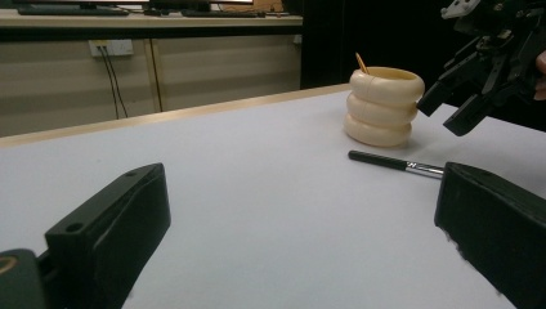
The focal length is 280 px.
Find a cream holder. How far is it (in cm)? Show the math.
Location: (388, 89)
Edge pixels: (346, 100), (416, 112)
Size in the image = sqrt((416 - 346)^2 + (112 - 100)^2) = 71 px
True size ≈ 9.8 cm
Distance = focal length * true size / size in the image = 280 * 9.8 / 71 = 38.6 cm
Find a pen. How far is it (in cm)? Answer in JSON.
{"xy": [425, 170], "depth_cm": 34.9}
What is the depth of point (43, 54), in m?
1.149
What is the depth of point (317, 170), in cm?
35.0
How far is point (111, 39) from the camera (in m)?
0.963
